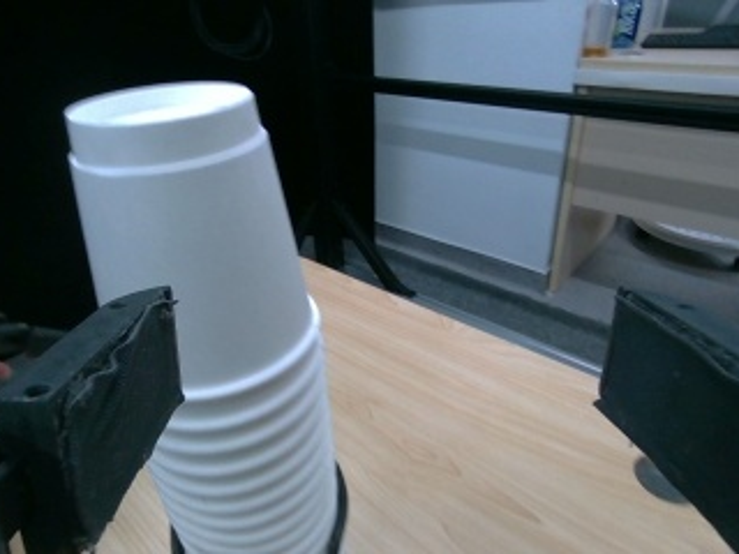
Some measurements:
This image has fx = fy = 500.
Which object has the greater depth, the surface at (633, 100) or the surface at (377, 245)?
It's the surface at (377, 245).

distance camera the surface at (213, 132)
Estimated at 154mm.

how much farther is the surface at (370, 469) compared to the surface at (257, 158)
About 270mm further away.

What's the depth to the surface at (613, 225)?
2043mm, roughly.

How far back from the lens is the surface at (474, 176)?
The surface at (474, 176) sits about 1688mm away.

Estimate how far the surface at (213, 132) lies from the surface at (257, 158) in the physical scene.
Estimated: 20mm.

